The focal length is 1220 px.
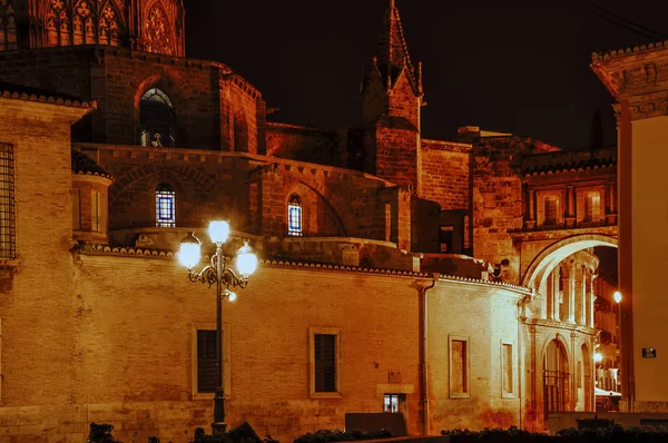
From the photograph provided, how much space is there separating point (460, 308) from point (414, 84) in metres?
13.2

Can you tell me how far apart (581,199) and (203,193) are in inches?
603

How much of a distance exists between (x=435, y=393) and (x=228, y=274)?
1405 cm

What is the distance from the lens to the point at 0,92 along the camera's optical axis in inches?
1142

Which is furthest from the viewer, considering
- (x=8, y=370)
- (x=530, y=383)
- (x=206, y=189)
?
(x=530, y=383)

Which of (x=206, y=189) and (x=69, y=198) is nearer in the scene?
(x=69, y=198)

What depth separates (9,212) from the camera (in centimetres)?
2917

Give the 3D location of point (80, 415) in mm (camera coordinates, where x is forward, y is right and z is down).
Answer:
(29266, -6083, 4666)

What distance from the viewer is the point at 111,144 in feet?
133

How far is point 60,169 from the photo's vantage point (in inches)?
1176

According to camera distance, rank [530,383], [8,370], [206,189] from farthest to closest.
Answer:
[530,383]
[206,189]
[8,370]

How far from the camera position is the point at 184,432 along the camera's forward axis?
1227 inches

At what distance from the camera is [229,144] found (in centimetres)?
4325

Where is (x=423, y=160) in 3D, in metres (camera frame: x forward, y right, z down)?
(53.03, 3.90, -2.64)

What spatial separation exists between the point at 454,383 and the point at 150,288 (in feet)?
41.7

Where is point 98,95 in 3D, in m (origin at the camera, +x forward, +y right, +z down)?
(41.12, -7.95, -4.26)

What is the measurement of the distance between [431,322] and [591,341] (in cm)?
1813

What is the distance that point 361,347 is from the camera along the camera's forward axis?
3628cm

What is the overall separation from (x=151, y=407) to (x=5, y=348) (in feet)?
13.8

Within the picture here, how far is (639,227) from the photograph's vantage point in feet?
102

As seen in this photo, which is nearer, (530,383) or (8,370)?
(8,370)

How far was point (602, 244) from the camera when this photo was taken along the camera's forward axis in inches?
1817

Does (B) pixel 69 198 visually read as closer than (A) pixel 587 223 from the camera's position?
Yes
